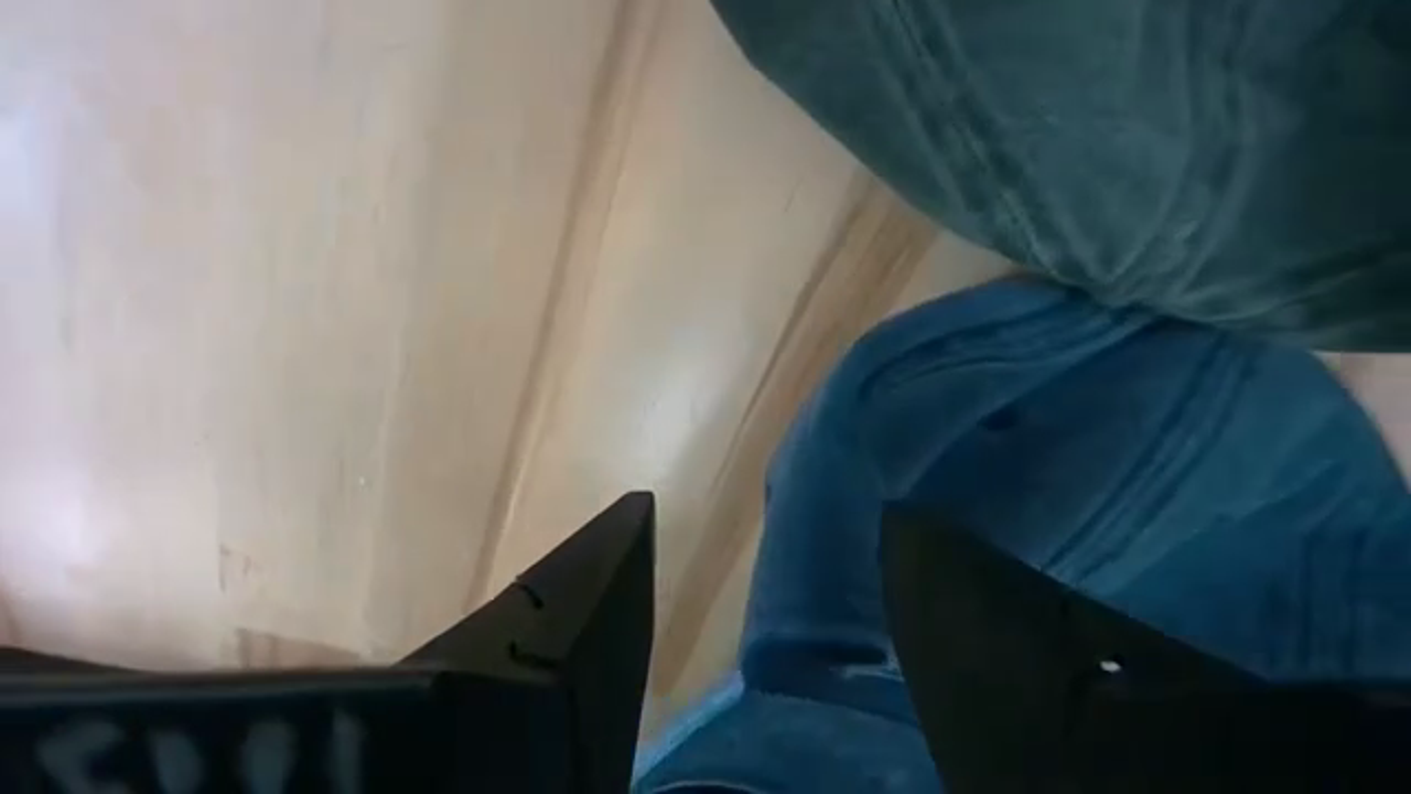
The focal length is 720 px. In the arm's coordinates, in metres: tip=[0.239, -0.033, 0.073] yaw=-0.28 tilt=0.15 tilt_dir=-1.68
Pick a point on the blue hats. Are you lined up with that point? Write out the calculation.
Blue hats: at (1105, 486)
Where the gripper would land: (743, 321)
Gap right in the picture: about 0.089 m
Gap up in the picture: about -0.034 m
Picture right, in the arm's axes = (cos(yaw), sin(yaw)) = (cos(-0.28), sin(-0.28)) = (0.961, -0.276)
Picture up, in the arm's axes = (-sin(yaw), cos(yaw)) = (0.276, 0.961)
Move = gap right * picture right + gap up * picture up = 0.089 * (0.961, -0.276) + (-0.034) * (0.276, 0.961) = (0.076, -0.057) m
New position = tip + move = (0.239, -0.033) + (0.076, -0.057) = (0.315, -0.090) m
Length of the move = sqrt(0.076^2 + (-0.057)^2) = 0.095 m
Lined up (within 0.02 m)? 0.095 >= 0.02, so no
